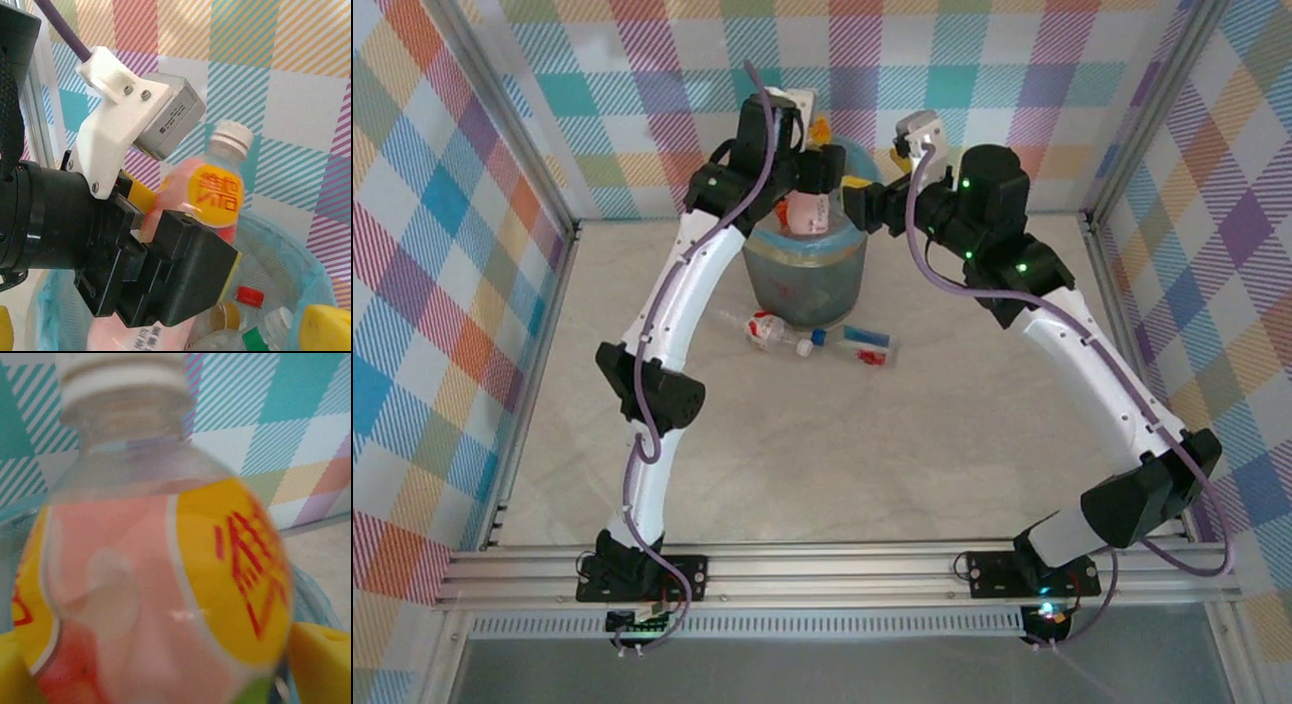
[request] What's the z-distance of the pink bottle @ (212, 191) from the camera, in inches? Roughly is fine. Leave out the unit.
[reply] 9
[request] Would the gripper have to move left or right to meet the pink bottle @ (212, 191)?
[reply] right
